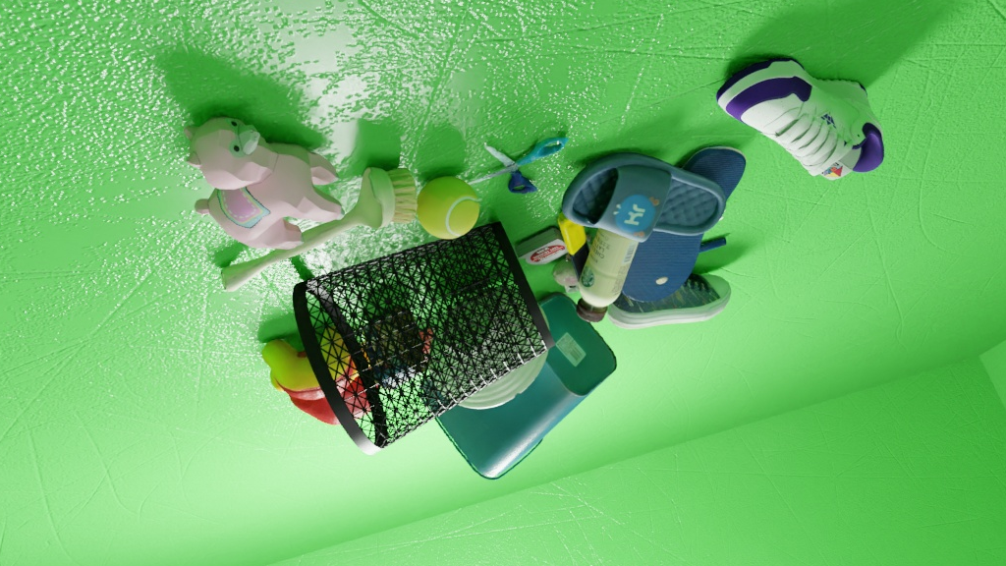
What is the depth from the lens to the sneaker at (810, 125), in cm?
98.3
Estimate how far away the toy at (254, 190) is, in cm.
79.0
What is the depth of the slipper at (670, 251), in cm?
117.9
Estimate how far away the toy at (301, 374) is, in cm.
127.5
